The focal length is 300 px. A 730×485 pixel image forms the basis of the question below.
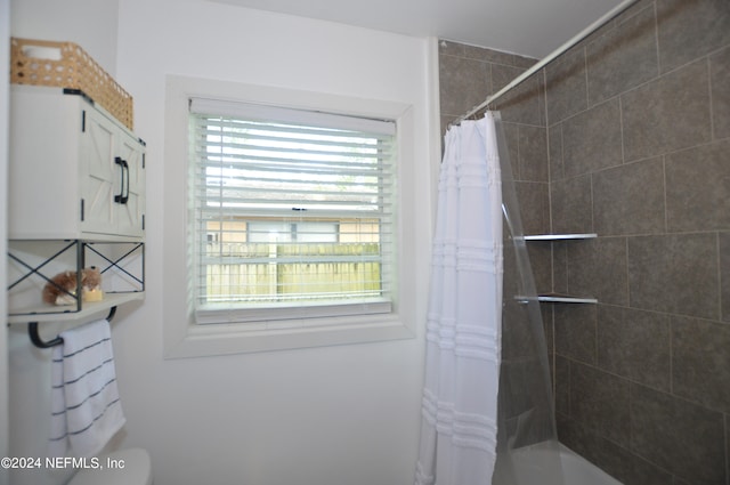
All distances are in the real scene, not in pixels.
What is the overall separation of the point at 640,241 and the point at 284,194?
1.52 m

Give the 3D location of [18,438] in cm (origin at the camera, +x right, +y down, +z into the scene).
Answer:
(-87, 49, 75)

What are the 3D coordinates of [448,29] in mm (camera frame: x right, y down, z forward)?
(390, -993, 1392)

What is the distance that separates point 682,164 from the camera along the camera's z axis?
1.11m

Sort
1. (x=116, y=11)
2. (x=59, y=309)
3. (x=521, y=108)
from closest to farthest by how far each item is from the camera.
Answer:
(x=59, y=309), (x=116, y=11), (x=521, y=108)

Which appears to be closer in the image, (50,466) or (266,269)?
(50,466)

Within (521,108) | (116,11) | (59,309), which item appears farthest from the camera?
(521,108)

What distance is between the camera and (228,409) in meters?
1.19

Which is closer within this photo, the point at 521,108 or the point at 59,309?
the point at 59,309

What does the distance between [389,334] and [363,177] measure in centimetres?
75

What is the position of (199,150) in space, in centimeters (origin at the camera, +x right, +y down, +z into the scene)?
(-69, -38, 124)

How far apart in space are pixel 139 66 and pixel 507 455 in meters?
2.06

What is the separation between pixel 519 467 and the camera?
116 centimetres

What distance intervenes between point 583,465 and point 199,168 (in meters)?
2.25

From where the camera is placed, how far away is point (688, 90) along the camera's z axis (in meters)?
1.09

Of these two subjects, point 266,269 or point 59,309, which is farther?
point 266,269

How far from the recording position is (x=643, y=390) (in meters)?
1.24

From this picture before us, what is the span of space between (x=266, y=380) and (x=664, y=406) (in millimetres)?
1585

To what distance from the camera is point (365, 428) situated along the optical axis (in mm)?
1349

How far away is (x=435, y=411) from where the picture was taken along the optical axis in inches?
50.1

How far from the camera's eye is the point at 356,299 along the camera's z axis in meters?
1.43

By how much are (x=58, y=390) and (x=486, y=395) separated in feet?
4.32

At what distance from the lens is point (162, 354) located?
1.14m
